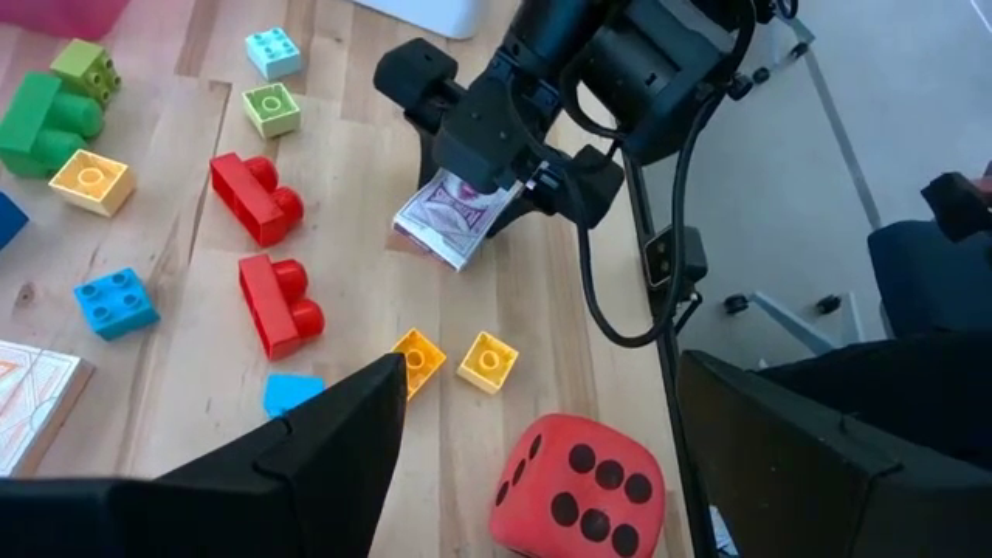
### Suppose the lens faces north horizontally: is the yellow block located at (95, 179) more to the west or east of the image centre?
(A) west
(B) east
(A)

### If the image were rotated 180 degrees, which side of the red block located at (287, 315) would the yellow block located at (95, 179) be on, left or right?
(A) right
(B) left
(A)

### Shifting my gaze from the red block located at (287, 315) to the pink-red die located at (580, 490) in this shot, do my eyes move right or left?
(A) left
(B) right
(B)

